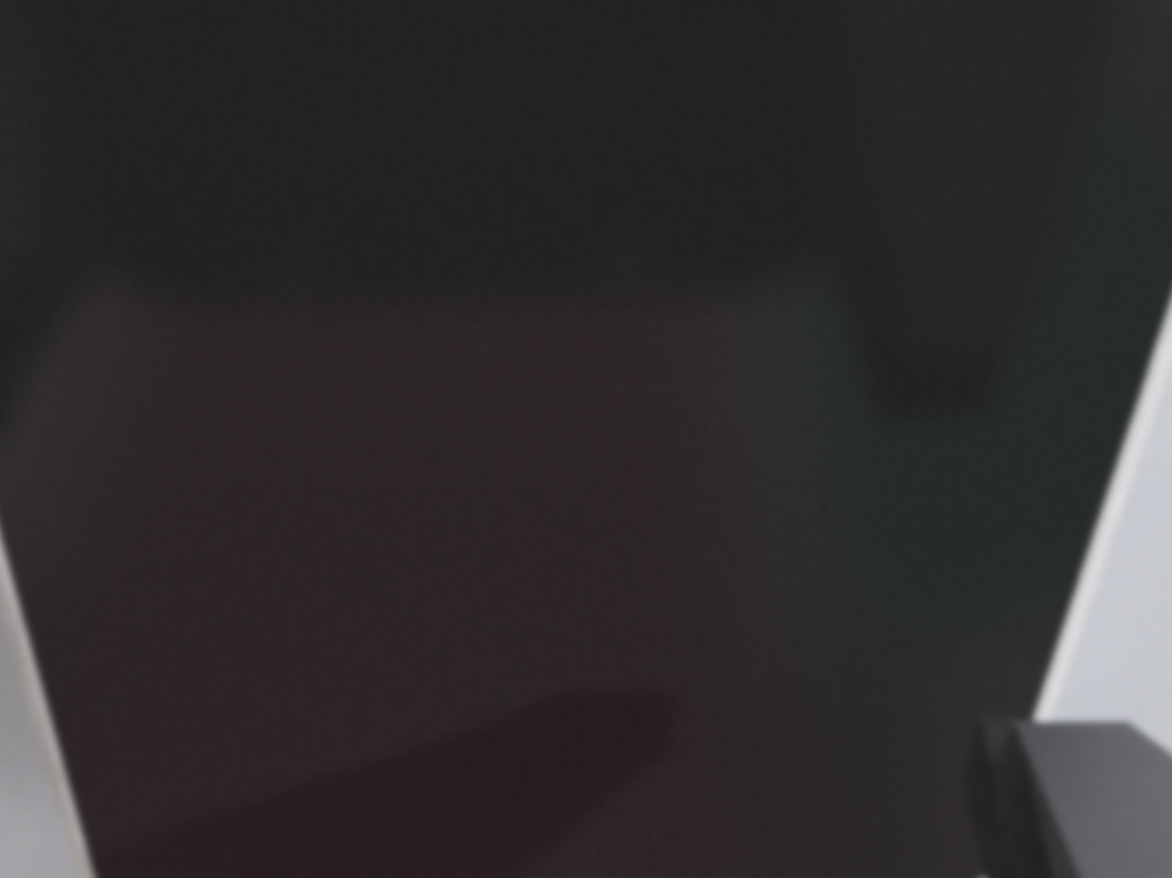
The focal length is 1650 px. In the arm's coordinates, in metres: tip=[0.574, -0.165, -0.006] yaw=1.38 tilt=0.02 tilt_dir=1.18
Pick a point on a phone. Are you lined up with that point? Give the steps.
Phone: pixel (544, 439)
Where the gripper would land: (430, 558)
Offset right in the image ≈ 0.007 m
Offset up in the image ≈ 0.010 m
Image right, in the arm's axes = (cos(yaw), sin(yaw)) = (cos(1.38), sin(1.38)) = (0.190, 0.982)
Image up, in the arm's axes = (-sin(yaw), cos(yaw)) = (-0.982, 0.190)
Move = offset right × image right + offset up × image up = 0.007 × (0.190, 0.982) + 0.010 × (-0.982, 0.190) = (-0.008, 0.009) m
Goal = tip + move = (0.574, -0.165) + (-0.008, 0.009) = (0.566, -0.156) m
Length of the move = √((-0.008)² + 0.009²) = 0.012 m
Lined up (within 0.02 m)? 0.012 < 0.02, so yes
